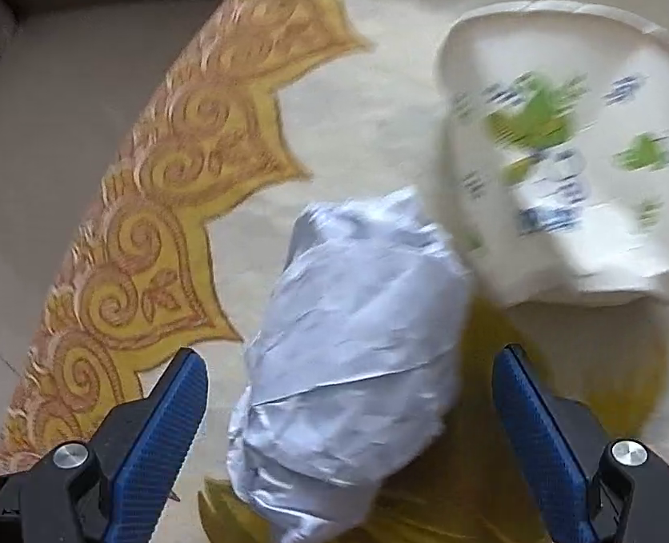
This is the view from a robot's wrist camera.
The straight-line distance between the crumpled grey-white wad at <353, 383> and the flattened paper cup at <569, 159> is 7.3 centimetres.
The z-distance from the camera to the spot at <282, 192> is 17.3 centimetres.
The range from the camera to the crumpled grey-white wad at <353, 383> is 10.0 centimetres.
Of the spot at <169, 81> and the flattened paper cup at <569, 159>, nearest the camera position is the flattened paper cup at <569, 159>.
